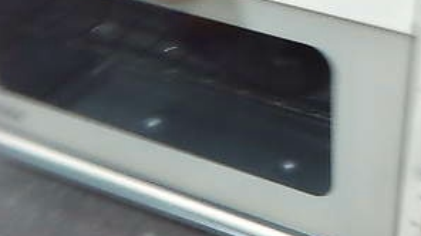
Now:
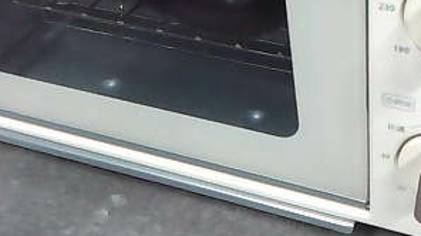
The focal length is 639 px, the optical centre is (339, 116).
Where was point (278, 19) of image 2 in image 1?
[321, 83]
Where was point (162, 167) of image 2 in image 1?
[195, 210]
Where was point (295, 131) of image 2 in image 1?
[328, 191]
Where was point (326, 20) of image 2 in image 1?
[369, 96]
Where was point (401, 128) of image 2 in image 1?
out of view
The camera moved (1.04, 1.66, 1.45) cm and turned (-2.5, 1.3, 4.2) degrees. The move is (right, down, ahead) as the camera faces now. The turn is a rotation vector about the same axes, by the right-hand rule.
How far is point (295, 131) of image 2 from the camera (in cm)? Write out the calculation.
In image 1: (328, 191)
Lens distortion: small
With the camera's turn undone = (328, 191) rotated by (2.5, -1.3, -4.2) degrees = (318, 164)
Disparity in y = 164 − 131 = 33 px
Pixels from centre = 164 − 116 = 48 px
Depth = (focal length × move down − pixels from centre × move ahead) ÷ disparity = (639 × 1.66 − 48 × 1.45) ÷ 33 = (1060.74 − 69.6) ÷ 33 = 991.14 ÷ 33 = 30.0 cm
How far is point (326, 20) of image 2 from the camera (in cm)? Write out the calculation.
In image 1: (369, 96)
Lens distortion: small
With the camera's turn undone = (369, 96) rotated by (2.5, -1.3, -4.2) degrees = (352, 66)
Disparity in y = 66 − 20 = 46 px
Pixels from centre = 66 − 116 = -50 px
Depth = (focal length × move down − pixels from centre × move ahead) ÷ disparity = (639 × 1.66 − (-50) × 1.45) ÷ 46 = (1060.74 − (-72.5)) ÷ 46 = 1133.24 ÷ 46 = 24.6 cm
